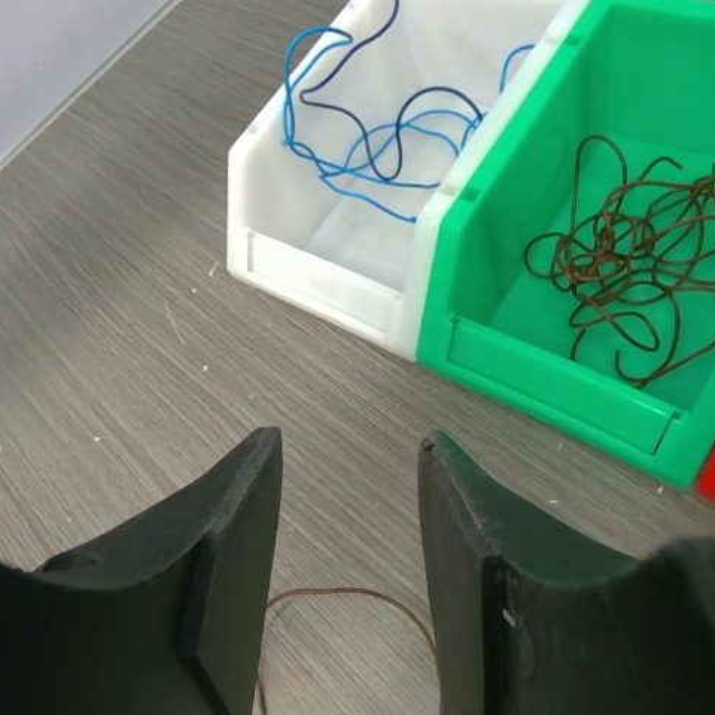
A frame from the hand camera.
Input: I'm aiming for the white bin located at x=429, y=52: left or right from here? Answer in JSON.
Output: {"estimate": "right"}
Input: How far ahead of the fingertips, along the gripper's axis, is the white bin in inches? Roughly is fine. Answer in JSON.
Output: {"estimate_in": 11}
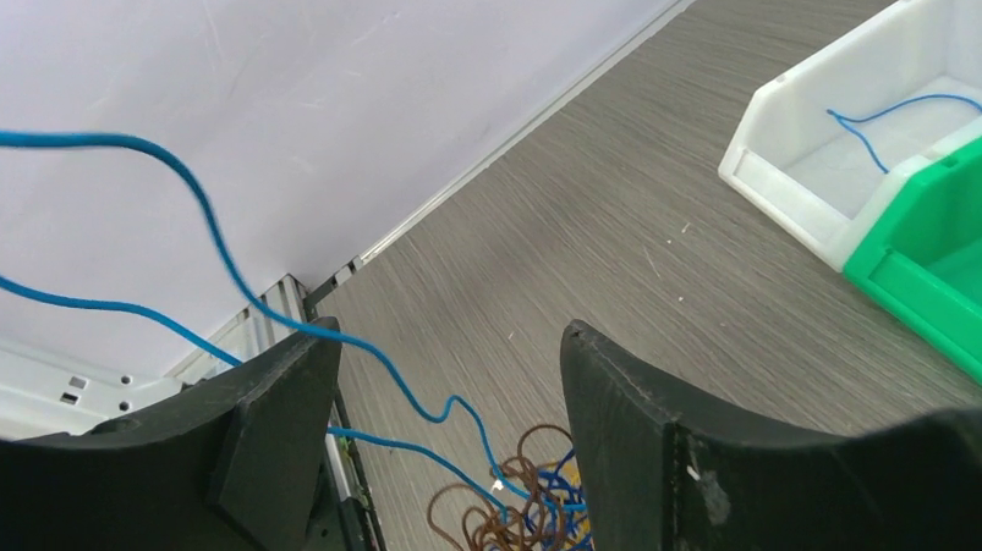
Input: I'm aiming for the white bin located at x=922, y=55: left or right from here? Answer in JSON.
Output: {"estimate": "right"}
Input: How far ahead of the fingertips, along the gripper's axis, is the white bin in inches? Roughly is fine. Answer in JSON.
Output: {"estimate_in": 11}
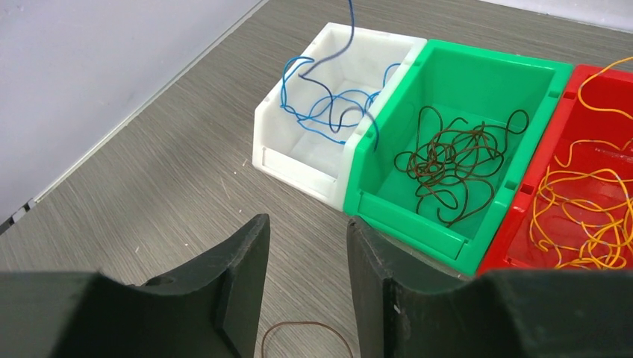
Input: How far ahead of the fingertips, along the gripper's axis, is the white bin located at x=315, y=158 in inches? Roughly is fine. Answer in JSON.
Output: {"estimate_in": 7}
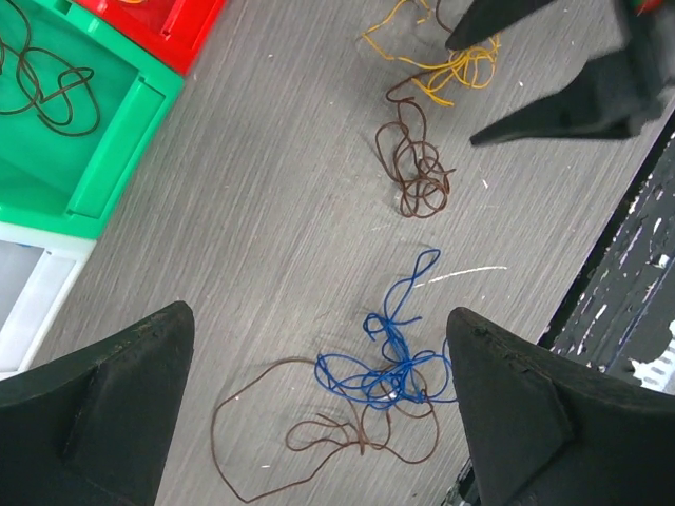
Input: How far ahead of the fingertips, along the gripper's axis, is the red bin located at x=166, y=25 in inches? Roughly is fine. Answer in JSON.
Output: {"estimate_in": 7}
